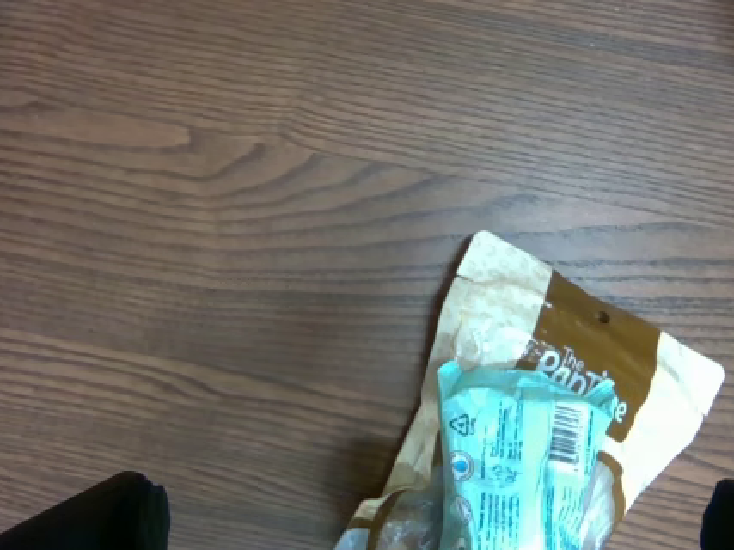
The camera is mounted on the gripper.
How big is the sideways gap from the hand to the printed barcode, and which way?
Right by 2.4 inches
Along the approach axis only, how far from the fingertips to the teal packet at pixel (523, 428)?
Roughly 4.9 inches
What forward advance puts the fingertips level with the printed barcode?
Roughly 4.7 inches
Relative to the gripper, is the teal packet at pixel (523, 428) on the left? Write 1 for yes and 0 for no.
0
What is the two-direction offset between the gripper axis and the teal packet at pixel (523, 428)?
Right by 1.7 inches and down by 3.2 inches
